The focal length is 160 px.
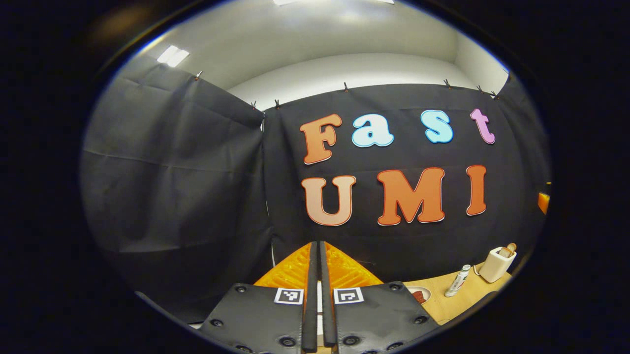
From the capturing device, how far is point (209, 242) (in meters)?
0.57

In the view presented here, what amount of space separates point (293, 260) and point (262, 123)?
1.28m

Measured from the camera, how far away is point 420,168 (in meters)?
0.64

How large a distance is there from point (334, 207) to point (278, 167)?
503mm

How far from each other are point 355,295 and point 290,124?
1.16 metres

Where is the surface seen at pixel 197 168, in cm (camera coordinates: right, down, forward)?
(-55.2, -5.0, 58.6)

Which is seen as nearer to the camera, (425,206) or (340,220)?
(425,206)

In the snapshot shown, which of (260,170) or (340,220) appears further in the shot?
(260,170)

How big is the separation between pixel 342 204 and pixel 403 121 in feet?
2.01

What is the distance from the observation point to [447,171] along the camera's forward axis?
1.853ft

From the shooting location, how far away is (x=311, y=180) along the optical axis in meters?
0.92

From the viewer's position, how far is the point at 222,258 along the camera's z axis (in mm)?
608

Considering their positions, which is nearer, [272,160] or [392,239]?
[392,239]

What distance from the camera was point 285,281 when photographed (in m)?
0.08

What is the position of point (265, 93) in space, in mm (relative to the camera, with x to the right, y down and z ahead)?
(-575, -1111, 1507)

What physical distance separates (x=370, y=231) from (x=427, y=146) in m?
0.57

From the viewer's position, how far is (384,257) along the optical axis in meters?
0.65

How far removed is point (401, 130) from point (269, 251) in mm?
1205

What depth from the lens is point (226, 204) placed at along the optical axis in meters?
0.72

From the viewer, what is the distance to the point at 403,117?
2.324 feet

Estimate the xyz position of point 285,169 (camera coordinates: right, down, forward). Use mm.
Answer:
(-206, -70, 1056)
